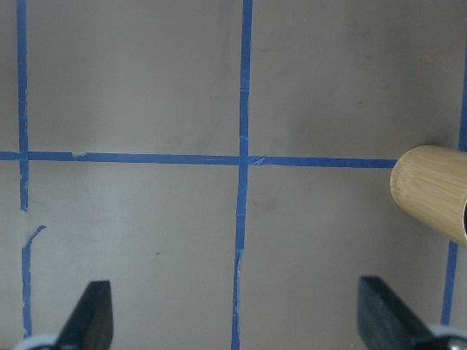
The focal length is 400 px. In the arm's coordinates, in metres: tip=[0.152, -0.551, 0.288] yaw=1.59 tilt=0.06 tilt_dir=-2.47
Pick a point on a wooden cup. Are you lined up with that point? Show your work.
Wooden cup: pixel (439, 201)
Spot straight below the gripper: (223, 181)
Offset right in the picture ≈ 0.184 m
Offset up in the picture ≈ -0.004 m
Picture right, in the arm's axes = (cos(yaw), sin(yaw)) = (cos(1.59), sin(1.59)) = (-0.019, 1.000)
Picture up, in the arm's axes = (-sin(yaw), cos(yaw)) = (-1.000, -0.019)
Move = offset right × picture right + offset up × picture up = 0.184 × (-0.019, 1.000) + (-0.004) × (-1.000, -0.019) = (0.001, 0.184) m
New position = tip + move = (0.152, -0.551) + (0.001, 0.184) = (0.153, -0.367) m
Distance to move = √(0.001² + 0.184²) = 0.184 m
Lined up (within 0.02 m)? 0.184 ≥ 0.02, so no
